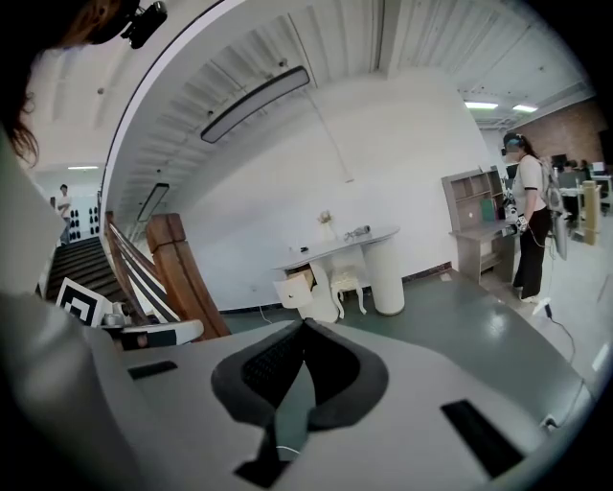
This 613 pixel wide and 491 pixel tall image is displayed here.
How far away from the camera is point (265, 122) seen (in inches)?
58.77

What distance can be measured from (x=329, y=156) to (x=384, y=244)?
1.086 metres

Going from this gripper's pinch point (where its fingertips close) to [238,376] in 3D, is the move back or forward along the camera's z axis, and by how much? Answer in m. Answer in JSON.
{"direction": "back", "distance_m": 0.062}

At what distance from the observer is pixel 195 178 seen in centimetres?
199.9

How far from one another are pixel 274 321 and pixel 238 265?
975 millimetres

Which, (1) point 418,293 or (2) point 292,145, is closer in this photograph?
(1) point 418,293

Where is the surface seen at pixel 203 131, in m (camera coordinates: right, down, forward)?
(-1.018, -1.181, 1.052)

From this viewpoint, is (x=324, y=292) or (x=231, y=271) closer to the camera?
(x=324, y=292)

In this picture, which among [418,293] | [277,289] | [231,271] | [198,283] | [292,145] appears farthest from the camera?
[231,271]

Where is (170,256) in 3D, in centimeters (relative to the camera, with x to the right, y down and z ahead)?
(-61.3, 3.6, 52.3)

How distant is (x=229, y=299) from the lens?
2.340 m

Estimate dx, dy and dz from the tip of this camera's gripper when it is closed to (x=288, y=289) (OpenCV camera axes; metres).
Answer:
(-0.100, 0.228, 0.873)

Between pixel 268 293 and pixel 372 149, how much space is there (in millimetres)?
2234

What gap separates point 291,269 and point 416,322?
115.7 centimetres

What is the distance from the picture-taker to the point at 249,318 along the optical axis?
2.060 m

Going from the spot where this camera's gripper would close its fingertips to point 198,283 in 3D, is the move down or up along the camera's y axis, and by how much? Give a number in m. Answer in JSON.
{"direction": "down", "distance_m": 0.119}

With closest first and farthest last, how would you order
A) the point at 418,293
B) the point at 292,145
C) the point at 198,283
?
1. the point at 198,283
2. the point at 418,293
3. the point at 292,145

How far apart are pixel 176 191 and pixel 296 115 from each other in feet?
8.559

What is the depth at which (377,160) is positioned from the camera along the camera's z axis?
4.190 feet

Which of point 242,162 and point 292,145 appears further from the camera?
point 242,162

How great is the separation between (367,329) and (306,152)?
188.4 cm

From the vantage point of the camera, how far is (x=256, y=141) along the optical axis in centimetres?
158.4

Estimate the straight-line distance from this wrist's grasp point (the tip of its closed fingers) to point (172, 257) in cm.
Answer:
73.5

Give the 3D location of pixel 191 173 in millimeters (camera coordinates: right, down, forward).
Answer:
(-1991, -1328, 2001)

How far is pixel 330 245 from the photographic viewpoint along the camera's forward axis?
1288mm

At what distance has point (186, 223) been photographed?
2.279 m

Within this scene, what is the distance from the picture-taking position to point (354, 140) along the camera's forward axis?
1289 mm
